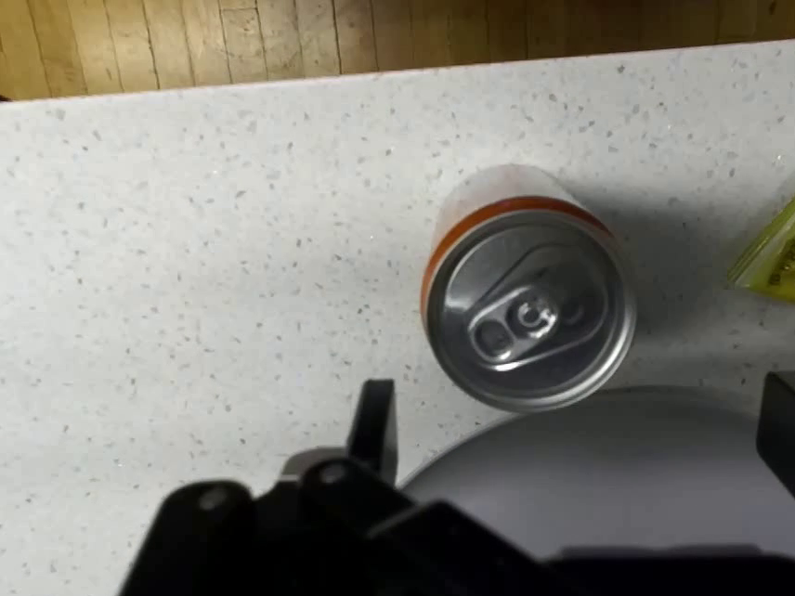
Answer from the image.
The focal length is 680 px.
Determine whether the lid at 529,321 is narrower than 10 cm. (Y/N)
Y
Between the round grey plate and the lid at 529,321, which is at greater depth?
Between the round grey plate and the lid at 529,321, the object deeper in the scene is the round grey plate.
